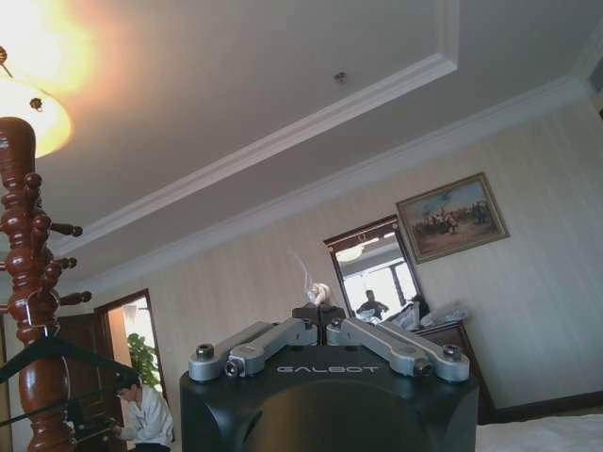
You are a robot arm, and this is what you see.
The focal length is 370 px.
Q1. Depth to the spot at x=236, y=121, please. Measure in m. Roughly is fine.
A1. 2.61 m

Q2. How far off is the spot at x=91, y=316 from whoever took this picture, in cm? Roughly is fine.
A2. 468 cm

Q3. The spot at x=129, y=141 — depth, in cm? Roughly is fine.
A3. 249 cm

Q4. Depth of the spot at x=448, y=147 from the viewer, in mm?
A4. 3407 mm

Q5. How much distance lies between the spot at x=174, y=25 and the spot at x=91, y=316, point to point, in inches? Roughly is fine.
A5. 164 in

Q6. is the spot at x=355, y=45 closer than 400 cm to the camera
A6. yep

